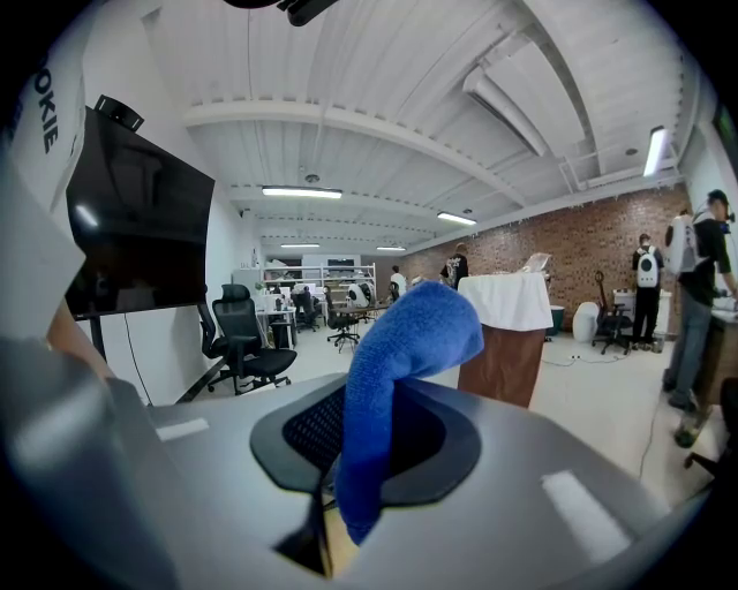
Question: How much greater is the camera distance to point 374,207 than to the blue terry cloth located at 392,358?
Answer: 3.26 m farther.

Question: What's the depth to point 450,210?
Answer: 3.72 m, roughly.

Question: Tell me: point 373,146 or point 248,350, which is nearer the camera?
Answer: I'd say point 248,350.

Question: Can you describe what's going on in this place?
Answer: This looks like a busy workshop or office with a white ribbed ceiling and bright strip lights. Several people are standing around the room, some wearing white packs on their backs. In the foreground, a soft blue item is held up close to the camera.

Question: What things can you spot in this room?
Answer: I can see a large dark screen, black office chairs, a fuzzy blue item, desks, shelves, ceiling lights and several people.

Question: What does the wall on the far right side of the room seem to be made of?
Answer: Reddish-brown brick

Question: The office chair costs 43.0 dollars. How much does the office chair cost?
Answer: The office chair costs 43.0 dollars.

